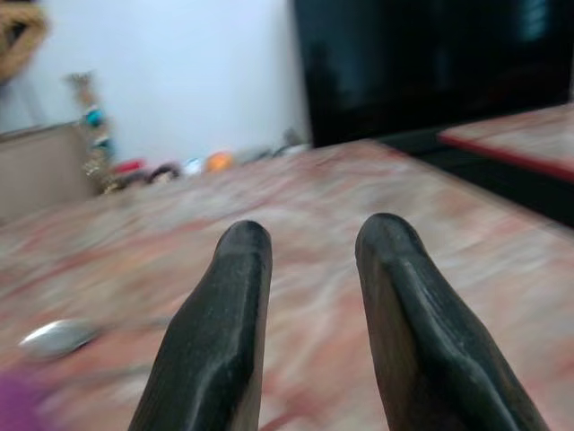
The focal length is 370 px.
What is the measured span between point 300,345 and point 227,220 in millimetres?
318

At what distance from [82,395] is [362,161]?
2.105ft

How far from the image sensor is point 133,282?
1.435ft

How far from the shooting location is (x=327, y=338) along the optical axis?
0.941ft

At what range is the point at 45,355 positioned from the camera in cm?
32.0

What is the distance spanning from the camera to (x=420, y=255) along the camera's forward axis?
0.077 m

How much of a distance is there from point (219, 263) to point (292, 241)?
0.384 metres

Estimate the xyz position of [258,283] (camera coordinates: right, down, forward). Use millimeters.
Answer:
(-6, 14, 72)

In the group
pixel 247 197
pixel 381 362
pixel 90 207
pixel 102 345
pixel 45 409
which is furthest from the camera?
pixel 90 207

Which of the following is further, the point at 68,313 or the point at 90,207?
the point at 90,207

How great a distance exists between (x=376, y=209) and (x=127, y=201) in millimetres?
599

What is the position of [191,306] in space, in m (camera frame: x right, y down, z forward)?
(-0.018, 0.017, 0.066)

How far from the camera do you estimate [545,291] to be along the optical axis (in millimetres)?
285

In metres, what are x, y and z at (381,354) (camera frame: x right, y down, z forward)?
(0.021, 0.032, 0.082)

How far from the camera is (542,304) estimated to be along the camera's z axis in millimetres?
273

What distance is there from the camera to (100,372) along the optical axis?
29.9cm

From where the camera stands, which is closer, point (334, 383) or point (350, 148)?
point (334, 383)

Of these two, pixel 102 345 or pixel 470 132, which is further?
pixel 470 132

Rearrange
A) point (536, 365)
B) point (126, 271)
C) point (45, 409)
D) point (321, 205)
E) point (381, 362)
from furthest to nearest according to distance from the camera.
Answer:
point (321, 205) → point (126, 271) → point (45, 409) → point (536, 365) → point (381, 362)

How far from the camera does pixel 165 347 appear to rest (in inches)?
2.41

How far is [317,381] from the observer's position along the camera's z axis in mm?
249

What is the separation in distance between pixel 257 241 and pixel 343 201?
47.4cm

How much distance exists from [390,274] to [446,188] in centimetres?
49.6
